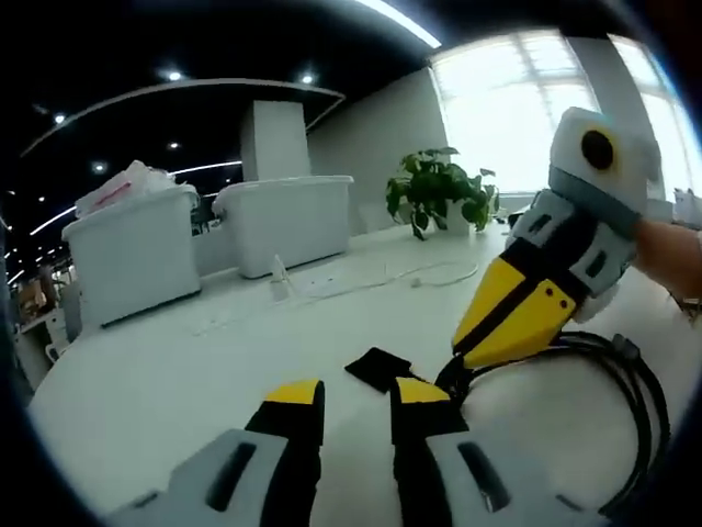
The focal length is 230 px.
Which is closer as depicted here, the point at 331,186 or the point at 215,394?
the point at 215,394

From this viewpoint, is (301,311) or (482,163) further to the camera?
(482,163)

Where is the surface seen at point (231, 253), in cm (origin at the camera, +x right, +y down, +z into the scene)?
(-37.4, -4.3, 61.1)

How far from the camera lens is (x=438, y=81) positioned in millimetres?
1964

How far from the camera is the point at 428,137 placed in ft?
7.666

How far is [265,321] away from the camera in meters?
0.295

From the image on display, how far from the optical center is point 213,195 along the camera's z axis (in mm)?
4471

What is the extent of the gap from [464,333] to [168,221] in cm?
61.0

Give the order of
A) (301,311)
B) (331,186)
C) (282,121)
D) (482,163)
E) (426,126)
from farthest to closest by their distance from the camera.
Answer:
1. (282,121)
2. (426,126)
3. (482,163)
4. (331,186)
5. (301,311)

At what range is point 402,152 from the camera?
8.799 ft

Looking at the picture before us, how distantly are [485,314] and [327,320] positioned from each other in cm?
21.4

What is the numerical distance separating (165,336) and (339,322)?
0.963 ft

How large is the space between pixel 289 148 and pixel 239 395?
3195 millimetres

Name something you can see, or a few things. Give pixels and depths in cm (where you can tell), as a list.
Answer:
- potted plant (439, 198): 72.1 cm
- black Velcro strap (378, 368): 16.8 cm
- thin white cable (363, 287)

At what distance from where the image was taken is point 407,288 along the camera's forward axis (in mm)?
345

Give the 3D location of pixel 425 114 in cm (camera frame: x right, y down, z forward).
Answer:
(79.5, -183.2, 225.4)

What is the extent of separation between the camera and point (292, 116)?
2.681 meters

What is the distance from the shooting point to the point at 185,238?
45.4 centimetres
